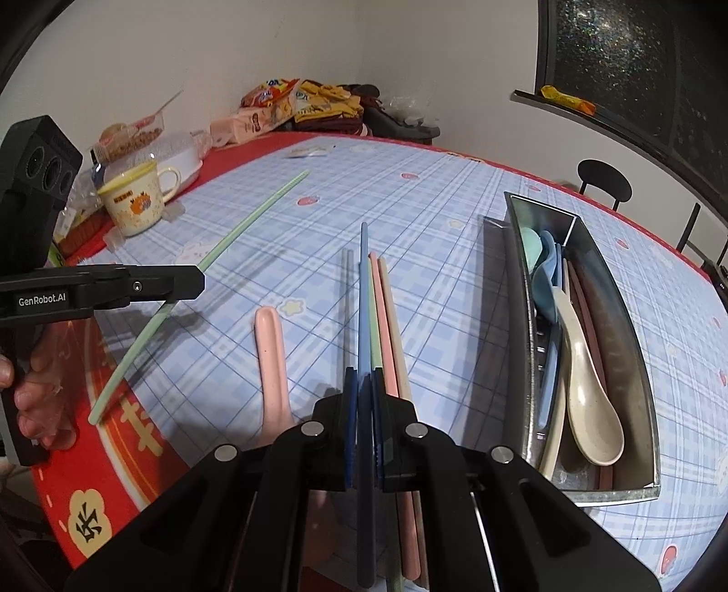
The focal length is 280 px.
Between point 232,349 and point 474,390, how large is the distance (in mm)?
154

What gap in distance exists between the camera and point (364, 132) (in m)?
0.82

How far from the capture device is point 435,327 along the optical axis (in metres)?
0.18

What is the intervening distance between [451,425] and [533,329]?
67 mm

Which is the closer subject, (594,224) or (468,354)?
(468,354)

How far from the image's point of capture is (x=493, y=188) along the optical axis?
36.8 cm

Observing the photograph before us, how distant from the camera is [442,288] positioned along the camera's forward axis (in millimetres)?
208

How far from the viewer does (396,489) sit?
0.07m

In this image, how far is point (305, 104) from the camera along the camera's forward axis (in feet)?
2.59

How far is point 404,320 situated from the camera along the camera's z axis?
0.612 feet

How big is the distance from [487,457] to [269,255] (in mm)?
231

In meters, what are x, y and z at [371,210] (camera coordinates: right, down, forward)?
(0.011, -0.103, 0.299)

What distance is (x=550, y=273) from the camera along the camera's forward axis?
0.20 m

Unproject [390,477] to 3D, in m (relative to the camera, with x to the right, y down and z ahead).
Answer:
(0.008, 0.049, 0.068)

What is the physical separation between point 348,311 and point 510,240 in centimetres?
16.1

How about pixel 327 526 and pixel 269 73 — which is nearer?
pixel 327 526

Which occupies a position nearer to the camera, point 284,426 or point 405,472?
point 405,472

